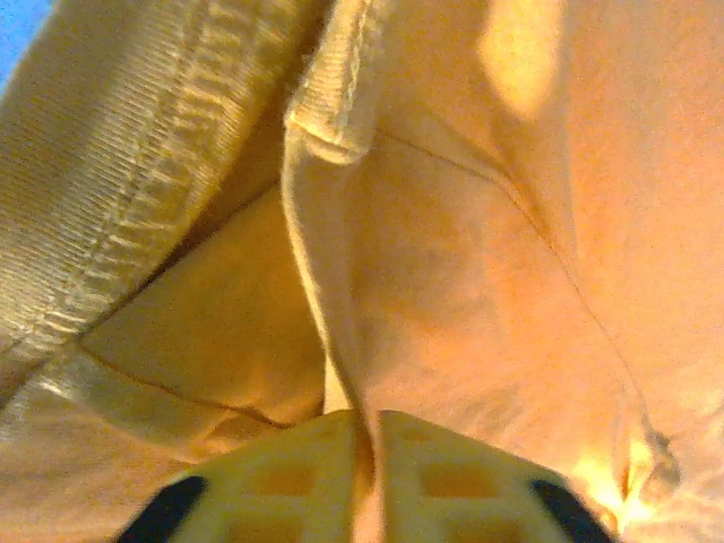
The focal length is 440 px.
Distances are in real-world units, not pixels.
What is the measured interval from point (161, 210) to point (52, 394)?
0.04 metres

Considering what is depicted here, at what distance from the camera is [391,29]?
7.6 centimetres

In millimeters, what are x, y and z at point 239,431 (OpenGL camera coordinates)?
(-27, -36, -98)

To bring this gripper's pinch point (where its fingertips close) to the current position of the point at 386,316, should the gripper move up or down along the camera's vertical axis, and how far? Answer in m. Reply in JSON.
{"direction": "up", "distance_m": 0.024}

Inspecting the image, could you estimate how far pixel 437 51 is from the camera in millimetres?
83

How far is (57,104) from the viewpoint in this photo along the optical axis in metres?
0.06

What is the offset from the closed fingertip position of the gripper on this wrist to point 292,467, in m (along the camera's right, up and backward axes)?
(-0.013, 0.002, 0.022)

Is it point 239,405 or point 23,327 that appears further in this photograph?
point 239,405

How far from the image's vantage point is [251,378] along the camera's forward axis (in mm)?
95

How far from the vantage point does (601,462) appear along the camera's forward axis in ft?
0.53

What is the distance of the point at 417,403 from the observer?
118mm

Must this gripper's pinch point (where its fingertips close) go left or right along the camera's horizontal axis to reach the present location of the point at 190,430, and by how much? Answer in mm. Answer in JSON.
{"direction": "left", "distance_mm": 37}

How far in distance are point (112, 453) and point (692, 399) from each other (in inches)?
7.75

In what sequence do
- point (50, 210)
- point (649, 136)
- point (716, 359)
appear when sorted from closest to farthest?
point (50, 210), point (649, 136), point (716, 359)

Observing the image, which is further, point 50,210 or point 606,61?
point 606,61

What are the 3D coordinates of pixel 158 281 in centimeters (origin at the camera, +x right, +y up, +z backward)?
(-3.6, -0.2, -7.8)

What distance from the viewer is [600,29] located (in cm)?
9.0

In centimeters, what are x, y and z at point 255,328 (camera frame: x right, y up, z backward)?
(-2.2, -1.2, -9.1)

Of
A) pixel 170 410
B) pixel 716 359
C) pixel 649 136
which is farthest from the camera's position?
pixel 716 359

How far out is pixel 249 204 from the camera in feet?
0.27

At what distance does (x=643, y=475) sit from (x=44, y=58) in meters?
0.21

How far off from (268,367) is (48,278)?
0.04m

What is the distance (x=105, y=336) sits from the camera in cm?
7.7

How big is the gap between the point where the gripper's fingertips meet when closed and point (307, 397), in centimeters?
1.8

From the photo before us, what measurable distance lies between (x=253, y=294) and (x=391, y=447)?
3.9cm

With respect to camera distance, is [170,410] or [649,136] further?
[649,136]

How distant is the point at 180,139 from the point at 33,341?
0.04 meters
